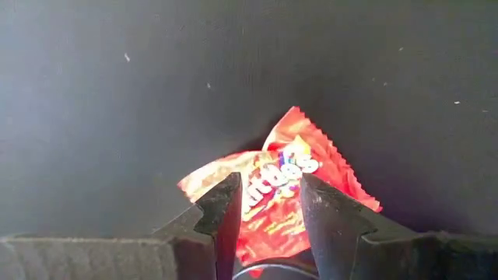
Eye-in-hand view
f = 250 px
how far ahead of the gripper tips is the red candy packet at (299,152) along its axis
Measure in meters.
0.016
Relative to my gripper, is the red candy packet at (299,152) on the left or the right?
right
